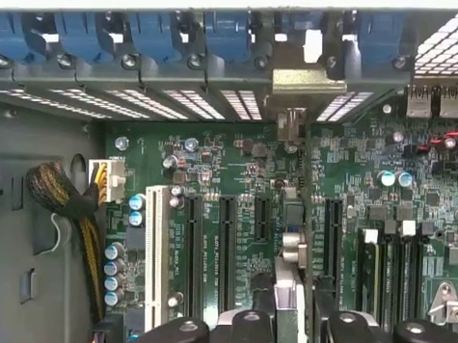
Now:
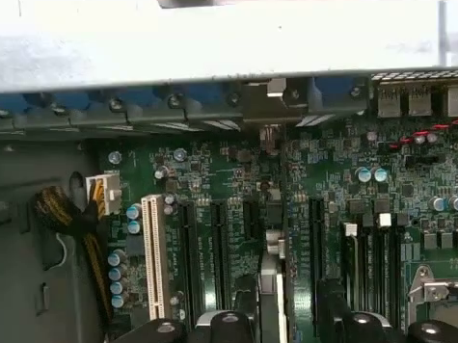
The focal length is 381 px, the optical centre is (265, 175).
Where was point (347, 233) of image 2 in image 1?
[367, 240]
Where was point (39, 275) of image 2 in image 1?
[28, 259]
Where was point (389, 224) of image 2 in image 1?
[412, 232]
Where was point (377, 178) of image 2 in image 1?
[401, 183]
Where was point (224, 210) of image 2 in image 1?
[234, 207]
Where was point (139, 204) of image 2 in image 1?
[143, 194]
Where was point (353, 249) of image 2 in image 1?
[373, 257]
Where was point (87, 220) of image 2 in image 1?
[86, 201]
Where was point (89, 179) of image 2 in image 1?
[92, 162]
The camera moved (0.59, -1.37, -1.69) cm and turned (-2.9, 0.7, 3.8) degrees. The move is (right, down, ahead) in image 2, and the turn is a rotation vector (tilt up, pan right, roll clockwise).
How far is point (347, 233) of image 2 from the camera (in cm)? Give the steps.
Same point in image 1: (367, 240)
Lens distortion: small
Corrected for the turn = (367, 240) rotated by (2.9, -0.7, -3.8) degrees = (365, 213)
Shift in y = 213 - 233 = -20 px
Pixels from centre = 213 - 175 = 38 px
Depth = (focal length * move down - pixels from centre * move ahead) / shift = (381 * (-1.37) - 38 * (-1.69)) / (-20) = (-521.97 - (-64.22)) / (-20) = -457.75 / (-20) = 22.9 cm
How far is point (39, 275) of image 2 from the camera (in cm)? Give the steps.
Same point in image 1: (28, 259)
Lens distortion: small
Corrected for the turn = (28, 259) rotated by (2.9, -0.7, -3.8) degrees = (30, 255)
Shift in y = 255 - 275 = -20 px
Pixels from centre = 255 - 175 = 80 px
Depth = (focal length * move down - pixels from centre * move ahead) / shift = (381 * (-1.37) - 80 * (-1.69)) / (-20) = (-521.97 - (-135.2)) / (-20) = -386.77 / (-20) = 19.3 cm
